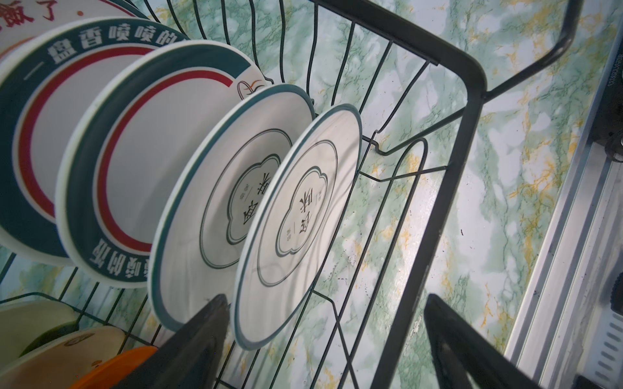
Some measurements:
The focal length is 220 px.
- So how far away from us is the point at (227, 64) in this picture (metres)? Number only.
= 0.158
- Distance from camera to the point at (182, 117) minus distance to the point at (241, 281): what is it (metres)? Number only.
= 0.036
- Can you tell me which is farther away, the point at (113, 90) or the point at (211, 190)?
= point at (211, 190)
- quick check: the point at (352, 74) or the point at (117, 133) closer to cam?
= point at (117, 133)
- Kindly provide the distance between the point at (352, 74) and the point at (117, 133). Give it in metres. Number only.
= 0.253
